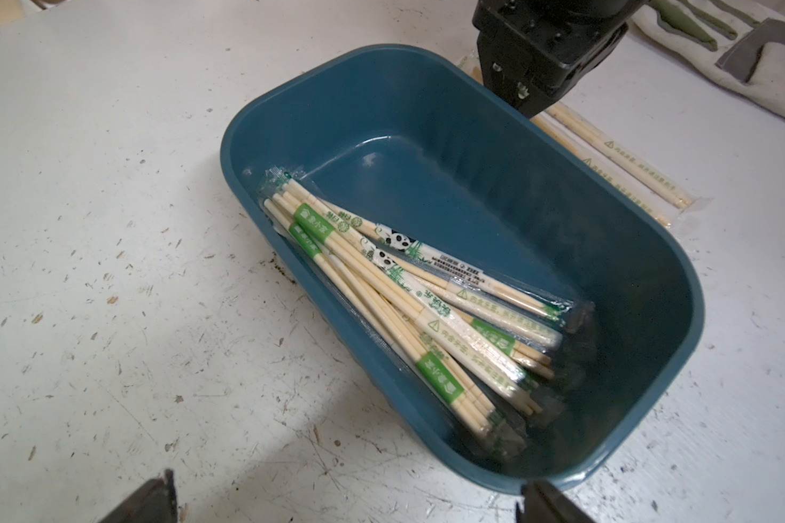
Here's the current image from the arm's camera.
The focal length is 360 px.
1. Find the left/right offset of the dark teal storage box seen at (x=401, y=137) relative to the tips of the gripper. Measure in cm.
It comes to 4.4 cm right.
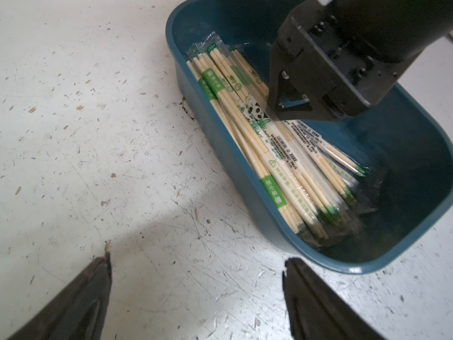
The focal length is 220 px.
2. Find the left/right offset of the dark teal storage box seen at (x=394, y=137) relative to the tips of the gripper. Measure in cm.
It comes to 18.3 cm right.
